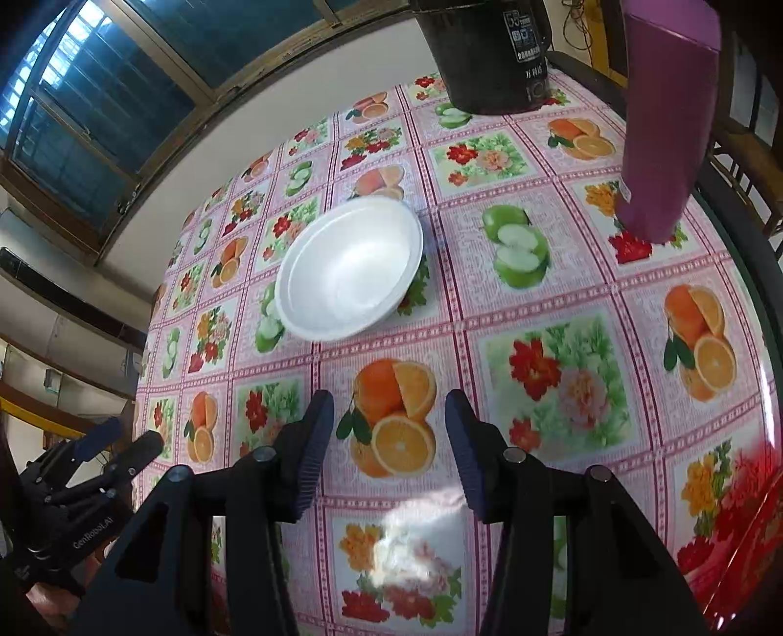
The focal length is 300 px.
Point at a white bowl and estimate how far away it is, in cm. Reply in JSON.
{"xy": [346, 272], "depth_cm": 26.7}
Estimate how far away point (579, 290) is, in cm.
18.0
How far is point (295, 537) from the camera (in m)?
0.191
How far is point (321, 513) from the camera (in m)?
0.193
